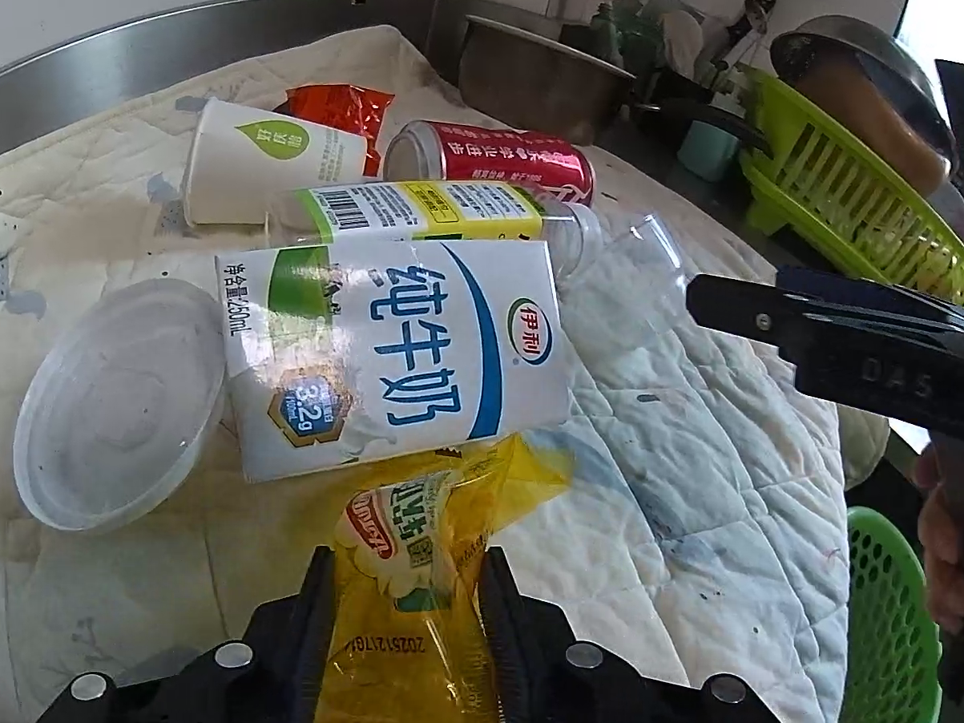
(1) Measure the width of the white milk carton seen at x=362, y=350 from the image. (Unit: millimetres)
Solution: ~61 millimetres
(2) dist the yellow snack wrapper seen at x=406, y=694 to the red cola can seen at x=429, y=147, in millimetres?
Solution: ~225 millimetres
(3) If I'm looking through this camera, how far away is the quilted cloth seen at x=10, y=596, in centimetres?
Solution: ~11.9 centimetres
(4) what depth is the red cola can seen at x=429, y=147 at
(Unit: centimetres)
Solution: ~21.0 centimetres
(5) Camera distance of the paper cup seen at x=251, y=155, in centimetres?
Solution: ~19.1 centimetres
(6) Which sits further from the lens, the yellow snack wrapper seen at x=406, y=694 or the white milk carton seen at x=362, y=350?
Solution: the white milk carton
